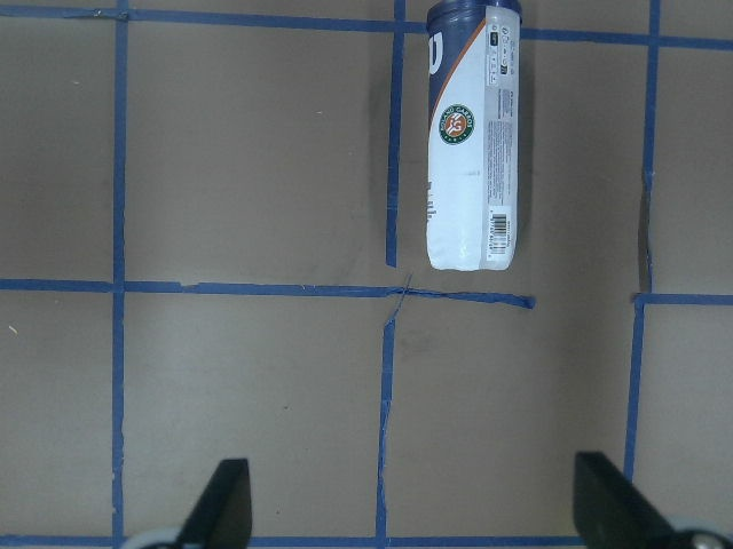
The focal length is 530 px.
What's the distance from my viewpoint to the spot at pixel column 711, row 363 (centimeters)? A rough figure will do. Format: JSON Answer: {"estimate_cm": 51}
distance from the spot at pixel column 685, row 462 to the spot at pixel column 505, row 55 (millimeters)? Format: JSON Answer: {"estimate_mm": 423}
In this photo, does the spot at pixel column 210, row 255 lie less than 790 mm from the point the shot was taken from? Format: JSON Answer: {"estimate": true}
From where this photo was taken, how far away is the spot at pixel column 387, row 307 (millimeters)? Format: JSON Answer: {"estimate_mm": 494}
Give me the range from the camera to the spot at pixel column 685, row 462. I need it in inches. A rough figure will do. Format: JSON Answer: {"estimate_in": 20}
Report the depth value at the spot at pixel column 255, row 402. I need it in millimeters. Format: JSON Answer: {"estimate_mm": 493}
